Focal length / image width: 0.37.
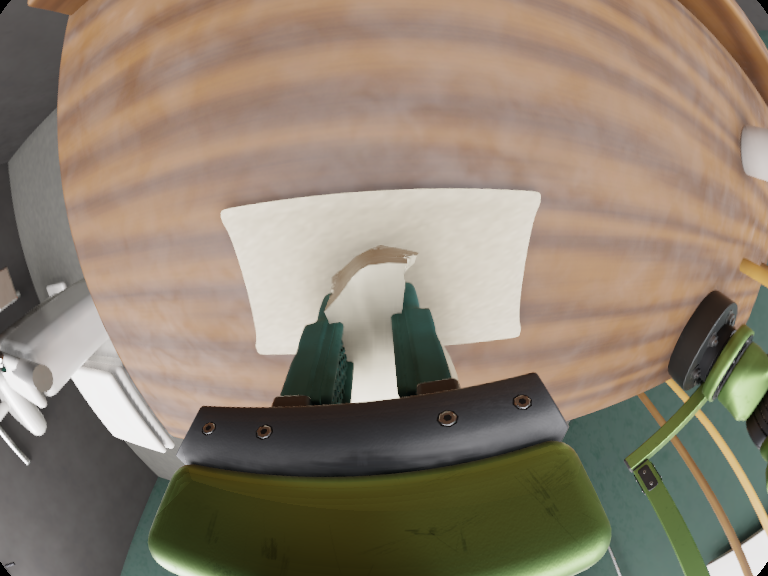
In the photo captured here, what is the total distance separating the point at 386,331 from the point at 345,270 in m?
0.037

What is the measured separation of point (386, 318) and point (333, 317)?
0.023 meters

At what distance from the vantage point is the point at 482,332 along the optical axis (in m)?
0.215

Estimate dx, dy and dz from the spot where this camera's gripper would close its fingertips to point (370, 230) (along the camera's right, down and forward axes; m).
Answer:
(-0.002, -0.048, 0.021)

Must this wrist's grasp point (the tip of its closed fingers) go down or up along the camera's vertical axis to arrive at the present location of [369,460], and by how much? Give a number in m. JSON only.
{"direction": "down", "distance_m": 0.023}

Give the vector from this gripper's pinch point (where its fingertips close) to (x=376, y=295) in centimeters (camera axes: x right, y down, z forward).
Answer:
(0.3, -0.9, -3.3)

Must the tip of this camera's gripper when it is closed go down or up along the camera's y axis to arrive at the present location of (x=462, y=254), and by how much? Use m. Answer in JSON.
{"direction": "up", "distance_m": 0.034}

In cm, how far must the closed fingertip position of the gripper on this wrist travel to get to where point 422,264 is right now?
5.1

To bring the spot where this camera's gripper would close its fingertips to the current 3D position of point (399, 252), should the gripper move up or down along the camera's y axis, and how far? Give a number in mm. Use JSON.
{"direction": "up", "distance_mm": 28}

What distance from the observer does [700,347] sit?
8.37 inches

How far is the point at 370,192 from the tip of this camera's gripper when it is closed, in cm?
7.2

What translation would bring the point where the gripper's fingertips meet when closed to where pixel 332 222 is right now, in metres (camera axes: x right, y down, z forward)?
(-0.025, -0.053, 0.018)

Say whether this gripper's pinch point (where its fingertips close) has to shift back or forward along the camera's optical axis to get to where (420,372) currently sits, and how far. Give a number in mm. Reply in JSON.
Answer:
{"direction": "back", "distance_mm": 69}

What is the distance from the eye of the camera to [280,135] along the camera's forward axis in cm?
15.3

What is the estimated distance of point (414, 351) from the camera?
0.094 meters

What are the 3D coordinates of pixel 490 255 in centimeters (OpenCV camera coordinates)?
(7.2, -2.2, 18.3)

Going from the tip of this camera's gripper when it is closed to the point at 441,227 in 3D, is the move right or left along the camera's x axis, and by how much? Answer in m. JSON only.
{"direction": "right", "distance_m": 0.043}

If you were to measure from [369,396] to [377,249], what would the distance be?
0.078 meters

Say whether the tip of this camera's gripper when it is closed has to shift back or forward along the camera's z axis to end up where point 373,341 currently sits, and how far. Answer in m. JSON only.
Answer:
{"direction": "back", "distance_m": 0.022}

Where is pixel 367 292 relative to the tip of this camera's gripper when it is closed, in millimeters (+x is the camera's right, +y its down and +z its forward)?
(-1, -10, -32)
